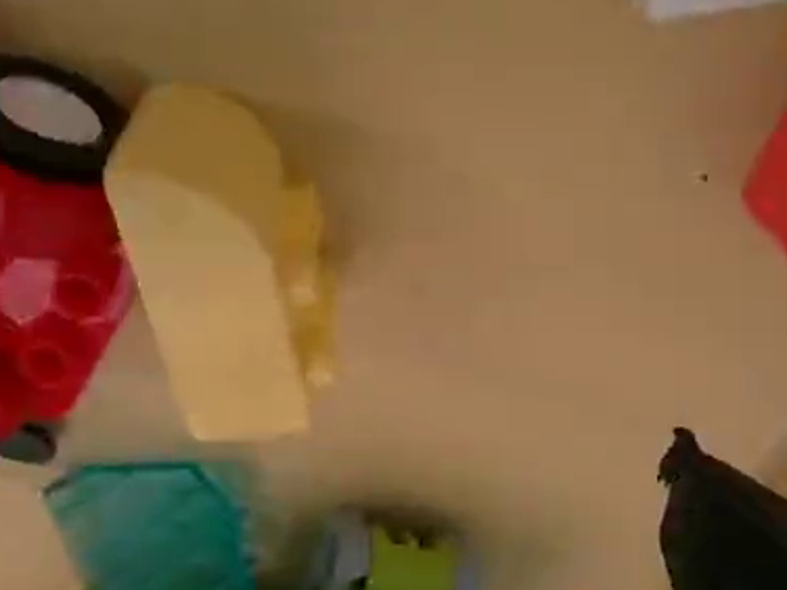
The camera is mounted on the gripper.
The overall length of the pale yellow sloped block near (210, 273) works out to 5.8 centimetres.
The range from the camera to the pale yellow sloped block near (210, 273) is 11.5 centimetres.
